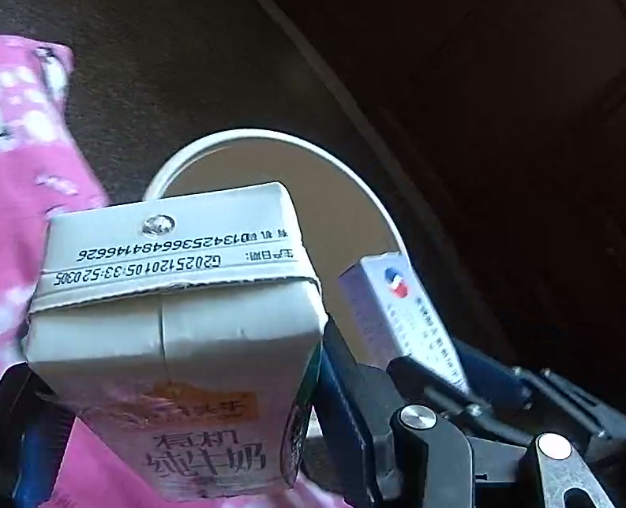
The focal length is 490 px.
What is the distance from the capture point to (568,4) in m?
0.70

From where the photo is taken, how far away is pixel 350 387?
9.2 centimetres

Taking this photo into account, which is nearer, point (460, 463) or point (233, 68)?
point (460, 463)

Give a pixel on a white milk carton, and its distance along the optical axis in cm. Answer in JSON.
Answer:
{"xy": [180, 323], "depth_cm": 7.9}

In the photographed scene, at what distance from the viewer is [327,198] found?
0.50 metres

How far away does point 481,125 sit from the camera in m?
0.95

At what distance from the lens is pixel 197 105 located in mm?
987

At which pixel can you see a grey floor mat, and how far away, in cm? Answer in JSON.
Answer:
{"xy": [61, 8], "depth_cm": 91.1}

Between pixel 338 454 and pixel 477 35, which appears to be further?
pixel 477 35

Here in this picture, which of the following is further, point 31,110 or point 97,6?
point 97,6

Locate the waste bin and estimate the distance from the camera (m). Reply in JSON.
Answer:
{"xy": [283, 149], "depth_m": 0.461}

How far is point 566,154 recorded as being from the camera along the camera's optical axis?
843 millimetres

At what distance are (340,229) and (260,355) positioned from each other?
17.32 inches

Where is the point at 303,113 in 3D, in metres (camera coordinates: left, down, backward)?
(0.016, -0.329, -1.117)

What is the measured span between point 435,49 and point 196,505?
96.0cm

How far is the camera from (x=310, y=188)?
0.50 metres

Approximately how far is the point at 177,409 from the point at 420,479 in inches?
1.96

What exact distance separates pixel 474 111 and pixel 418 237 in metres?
0.32

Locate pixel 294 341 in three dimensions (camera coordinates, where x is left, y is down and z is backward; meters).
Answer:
(0.003, 0.014, -0.080)

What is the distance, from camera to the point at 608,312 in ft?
2.97
